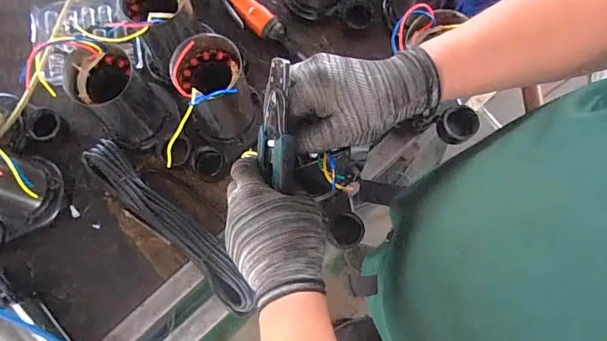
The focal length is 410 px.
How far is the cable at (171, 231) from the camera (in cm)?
64.6
